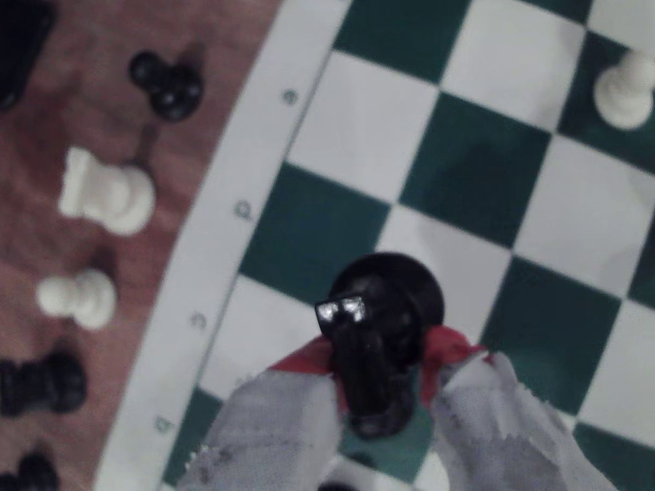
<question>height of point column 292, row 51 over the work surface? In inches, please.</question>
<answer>0.0 inches</answer>
